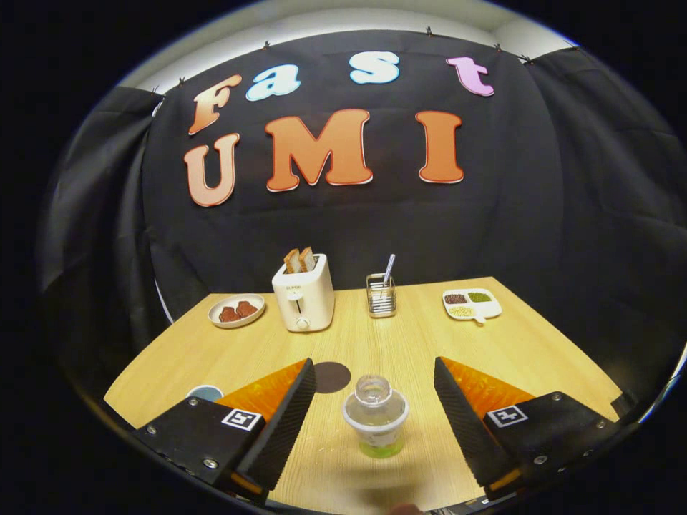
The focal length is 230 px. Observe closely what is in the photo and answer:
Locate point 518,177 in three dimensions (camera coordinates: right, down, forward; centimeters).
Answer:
(56.6, -31.9, 57.8)

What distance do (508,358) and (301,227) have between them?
69.6 cm

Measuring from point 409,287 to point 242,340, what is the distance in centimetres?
51.3

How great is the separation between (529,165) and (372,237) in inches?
25.05

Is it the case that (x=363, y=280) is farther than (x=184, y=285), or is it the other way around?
(x=184, y=285)

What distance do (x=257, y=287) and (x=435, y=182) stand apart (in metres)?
0.75

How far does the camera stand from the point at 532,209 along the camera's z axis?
0.60m

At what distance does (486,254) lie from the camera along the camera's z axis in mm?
676

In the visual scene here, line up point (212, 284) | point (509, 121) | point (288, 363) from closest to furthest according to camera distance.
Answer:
point (288, 363)
point (509, 121)
point (212, 284)

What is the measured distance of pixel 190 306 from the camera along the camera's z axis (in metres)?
0.94

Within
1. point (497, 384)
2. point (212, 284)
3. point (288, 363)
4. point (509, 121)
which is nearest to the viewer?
point (497, 384)

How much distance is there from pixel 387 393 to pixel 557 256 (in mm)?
916

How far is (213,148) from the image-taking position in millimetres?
699

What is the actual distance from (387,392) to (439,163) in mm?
693

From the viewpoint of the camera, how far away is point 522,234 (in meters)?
0.63

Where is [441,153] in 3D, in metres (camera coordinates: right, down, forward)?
(0.286, -0.370, 0.604)

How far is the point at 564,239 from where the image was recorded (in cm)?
59.4

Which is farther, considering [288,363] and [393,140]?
[393,140]

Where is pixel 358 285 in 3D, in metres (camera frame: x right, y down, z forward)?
(0.048, 0.105, 0.775)

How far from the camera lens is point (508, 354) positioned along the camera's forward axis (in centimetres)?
32.9

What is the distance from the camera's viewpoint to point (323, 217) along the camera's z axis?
723 mm

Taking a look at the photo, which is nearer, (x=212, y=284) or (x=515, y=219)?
(x=515, y=219)

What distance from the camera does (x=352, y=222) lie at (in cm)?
71.3
